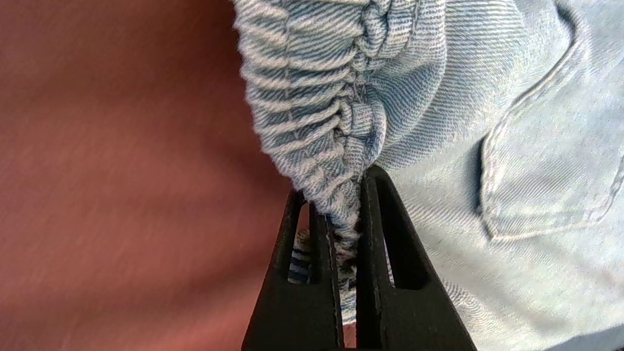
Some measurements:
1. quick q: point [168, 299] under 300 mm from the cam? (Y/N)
Y
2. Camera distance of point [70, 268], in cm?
~12 cm
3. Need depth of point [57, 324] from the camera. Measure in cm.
~12 cm
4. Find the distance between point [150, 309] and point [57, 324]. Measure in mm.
~30 mm
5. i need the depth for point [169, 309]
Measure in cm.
~14 cm
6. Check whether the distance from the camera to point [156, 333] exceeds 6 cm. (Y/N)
Y
